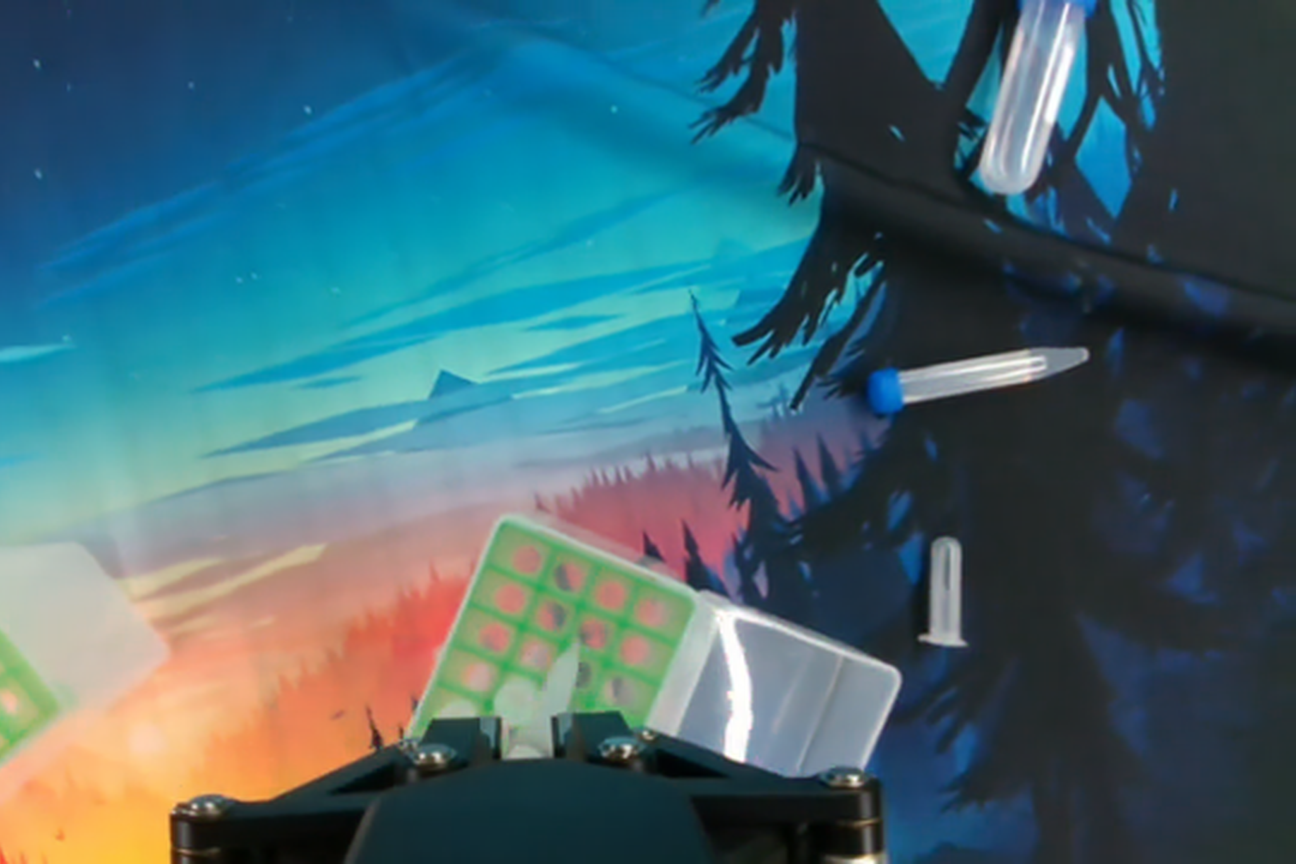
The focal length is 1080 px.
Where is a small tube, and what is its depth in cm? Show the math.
Location: (1033, 61)
Opposite edges: (1000, 83), (1060, 102)
Span in pixels = √((1060 − 1000)² + (102 − 83)²) = 63 px
Actual span ≈ 2.9 cm
Depth = focal length × actual span / span in pixels = 1080 × 2.9 / 63 = 49.7 cm
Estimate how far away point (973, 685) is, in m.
0.548
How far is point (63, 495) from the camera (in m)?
0.576
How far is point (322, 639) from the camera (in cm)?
56.8
